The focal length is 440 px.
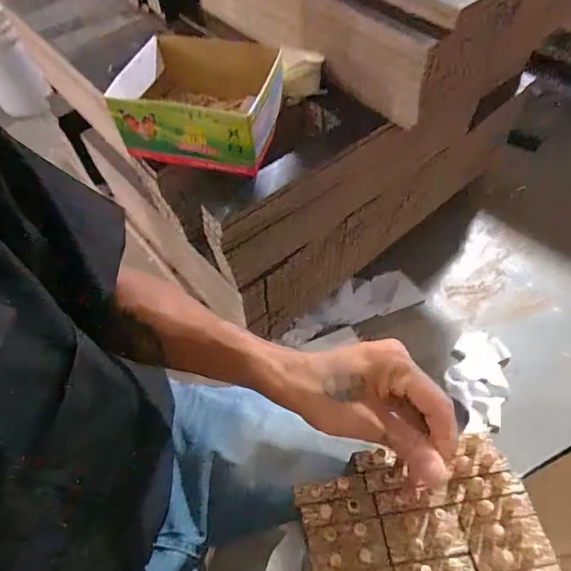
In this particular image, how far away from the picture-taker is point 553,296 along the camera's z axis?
3.981ft

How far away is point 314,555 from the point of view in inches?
12.31

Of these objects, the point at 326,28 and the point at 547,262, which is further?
the point at 547,262

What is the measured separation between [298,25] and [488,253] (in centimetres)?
86.3

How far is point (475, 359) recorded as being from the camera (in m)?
1.103

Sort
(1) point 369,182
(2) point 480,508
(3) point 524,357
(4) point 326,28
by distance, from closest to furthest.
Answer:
(2) point 480,508
(4) point 326,28
(1) point 369,182
(3) point 524,357

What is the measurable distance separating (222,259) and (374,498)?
51.3 centimetres

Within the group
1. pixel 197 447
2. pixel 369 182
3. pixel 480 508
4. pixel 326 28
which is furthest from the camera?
pixel 369 182

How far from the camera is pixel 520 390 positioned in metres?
1.064

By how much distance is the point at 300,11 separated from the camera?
0.781 meters

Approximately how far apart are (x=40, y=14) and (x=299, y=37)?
667 millimetres

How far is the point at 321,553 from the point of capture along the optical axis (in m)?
0.312

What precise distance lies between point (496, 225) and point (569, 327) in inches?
15.30

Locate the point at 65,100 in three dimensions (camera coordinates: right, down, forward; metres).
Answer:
(-0.548, -0.461, 1.089)

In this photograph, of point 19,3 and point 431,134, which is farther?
point 19,3

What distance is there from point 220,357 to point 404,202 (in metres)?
0.898

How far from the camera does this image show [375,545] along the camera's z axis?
31.4 cm

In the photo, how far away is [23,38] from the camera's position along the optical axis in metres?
1.029

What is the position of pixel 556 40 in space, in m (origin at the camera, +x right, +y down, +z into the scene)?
(0.906, -0.820, 1.461)

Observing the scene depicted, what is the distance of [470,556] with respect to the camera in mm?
309

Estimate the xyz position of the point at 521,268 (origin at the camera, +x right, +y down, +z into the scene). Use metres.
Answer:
(0.696, -0.051, 1.286)

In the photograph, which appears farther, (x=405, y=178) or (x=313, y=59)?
(x=405, y=178)

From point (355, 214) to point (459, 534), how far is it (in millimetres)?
707
